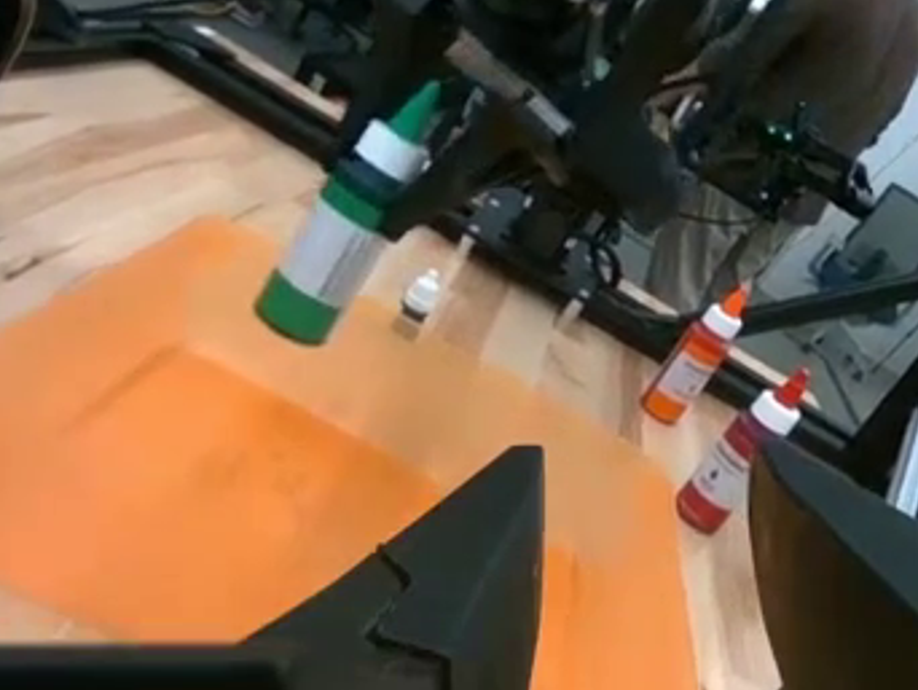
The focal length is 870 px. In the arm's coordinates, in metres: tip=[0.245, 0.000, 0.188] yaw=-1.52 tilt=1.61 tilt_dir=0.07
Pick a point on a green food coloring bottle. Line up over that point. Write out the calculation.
Green food coloring bottle: pixel (350, 221)
Going straight down, the gripper lands: below the picture
Error right in the picture ≈ -0.081 m
Error up in the picture ≈ 0.251 m
Picture right, in the arm's axes = (cos(yaw), sin(yaw)) = (cos(-1.52), sin(-1.52)) = (0.051, -0.999)
Picture up, in the arm's axes = (-sin(yaw), cos(yaw)) = (0.999, 0.051)
Move = error right · picture right + error up · picture up = -0.081 · (0.051, -0.999) + 0.251 · (0.999, 0.051) = (0.247, 0.094) m
New position = tip + move = (0.245, 0.000) + (0.247, 0.094) = (0.492, 0.094) m
Length of the move = √(0.247² + 0.094²) = 0.264 m
Already lined up (within 0.02 m)? 0.264 ≥ 0.02, so no
